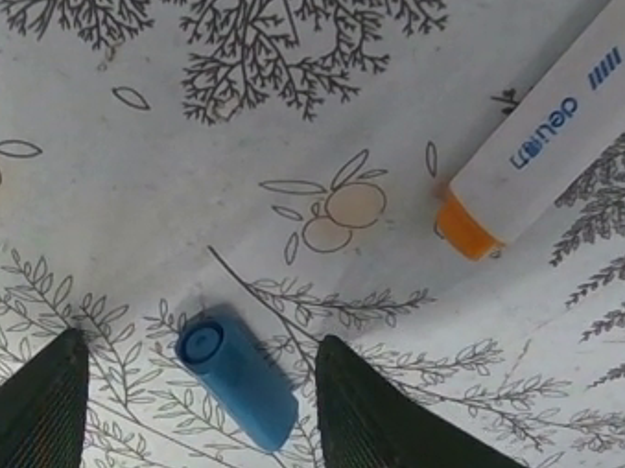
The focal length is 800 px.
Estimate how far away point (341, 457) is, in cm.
12.1
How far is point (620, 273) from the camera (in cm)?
14.3
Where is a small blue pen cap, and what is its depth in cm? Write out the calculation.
Pixel: (220, 354)
Endpoints: (219, 399), (264, 358)
Span in the image = sqrt((264 - 219)^2 + (399 - 358)^2) = 61 px
True span ≈ 1.2 cm
Distance from the camera = focal length * true span / span in the image = 800 * 1.2 / 61 = 15.7 cm
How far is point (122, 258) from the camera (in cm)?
13.5
